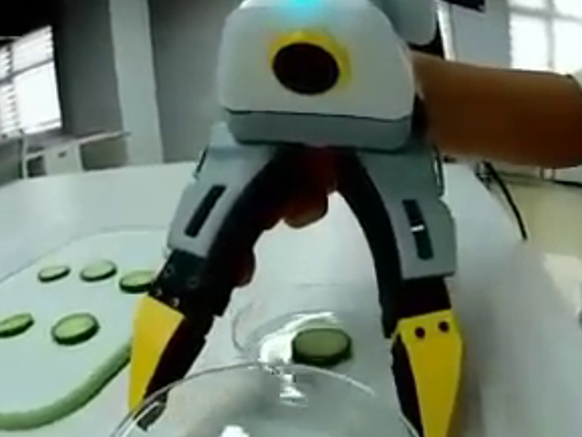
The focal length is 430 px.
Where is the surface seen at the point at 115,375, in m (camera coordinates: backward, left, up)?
(-0.203, 0.094, -0.082)

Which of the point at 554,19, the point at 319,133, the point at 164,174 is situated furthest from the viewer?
the point at 554,19

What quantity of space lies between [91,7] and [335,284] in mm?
4626

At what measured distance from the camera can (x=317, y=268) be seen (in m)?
0.33

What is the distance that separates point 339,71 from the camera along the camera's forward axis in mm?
140

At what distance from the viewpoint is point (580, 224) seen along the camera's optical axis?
2.85m

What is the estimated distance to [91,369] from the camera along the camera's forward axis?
7.86 inches

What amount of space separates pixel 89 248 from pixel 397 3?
36.5 centimetres

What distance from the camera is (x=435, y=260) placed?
147 mm

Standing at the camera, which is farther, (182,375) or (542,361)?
(542,361)

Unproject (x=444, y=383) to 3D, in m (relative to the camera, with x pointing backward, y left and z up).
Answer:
(-0.128, -0.052, -0.053)

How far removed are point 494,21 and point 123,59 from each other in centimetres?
393.7

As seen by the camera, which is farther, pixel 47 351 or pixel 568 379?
pixel 47 351

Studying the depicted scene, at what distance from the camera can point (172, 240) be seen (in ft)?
0.55

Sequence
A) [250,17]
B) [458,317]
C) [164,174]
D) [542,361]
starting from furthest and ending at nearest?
[164,174]
[458,317]
[542,361]
[250,17]

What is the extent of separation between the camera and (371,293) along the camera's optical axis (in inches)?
11.20

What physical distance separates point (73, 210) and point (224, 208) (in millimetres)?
524

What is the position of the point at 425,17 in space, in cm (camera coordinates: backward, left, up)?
(-14.6, -5.2, 8.0)

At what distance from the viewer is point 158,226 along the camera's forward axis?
463 millimetres

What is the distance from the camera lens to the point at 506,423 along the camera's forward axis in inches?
6.12

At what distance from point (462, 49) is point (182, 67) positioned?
126.81 inches

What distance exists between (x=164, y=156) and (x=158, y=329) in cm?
528.5

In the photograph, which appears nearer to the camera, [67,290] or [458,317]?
[458,317]
